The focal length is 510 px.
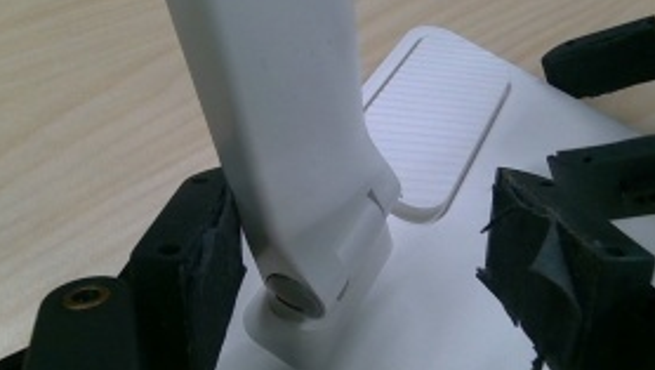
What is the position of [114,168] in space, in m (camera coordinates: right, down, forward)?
(-0.069, -0.005, 0.165)

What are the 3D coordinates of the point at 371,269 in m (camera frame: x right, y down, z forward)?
(0.010, 0.020, 0.124)

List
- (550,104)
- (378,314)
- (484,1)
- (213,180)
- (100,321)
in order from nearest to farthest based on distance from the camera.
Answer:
(100,321) → (213,180) → (378,314) → (550,104) → (484,1)

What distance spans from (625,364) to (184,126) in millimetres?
150

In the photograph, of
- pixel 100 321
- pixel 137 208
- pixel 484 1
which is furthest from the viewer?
pixel 484 1

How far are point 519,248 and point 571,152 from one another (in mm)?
80

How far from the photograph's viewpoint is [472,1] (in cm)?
26.2

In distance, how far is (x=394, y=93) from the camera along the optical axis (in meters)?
0.18

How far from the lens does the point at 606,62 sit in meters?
0.20

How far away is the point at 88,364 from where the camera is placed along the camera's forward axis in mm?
54

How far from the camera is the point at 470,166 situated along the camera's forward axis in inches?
6.74

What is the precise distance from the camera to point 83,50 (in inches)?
7.67

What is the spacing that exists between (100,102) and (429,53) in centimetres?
12.4

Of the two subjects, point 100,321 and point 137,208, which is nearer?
point 100,321

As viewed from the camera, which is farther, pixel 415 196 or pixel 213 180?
pixel 415 196

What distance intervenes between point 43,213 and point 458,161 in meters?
0.13

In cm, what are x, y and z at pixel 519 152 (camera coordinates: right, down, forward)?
(6.7, -1.2, 18.0)

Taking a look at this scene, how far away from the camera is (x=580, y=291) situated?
0.236 feet

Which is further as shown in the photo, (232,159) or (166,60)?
(166,60)

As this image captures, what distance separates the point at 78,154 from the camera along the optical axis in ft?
0.55

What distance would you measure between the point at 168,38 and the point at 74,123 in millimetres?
55

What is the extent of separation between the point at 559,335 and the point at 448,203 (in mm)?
87

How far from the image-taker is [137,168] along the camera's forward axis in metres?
0.17
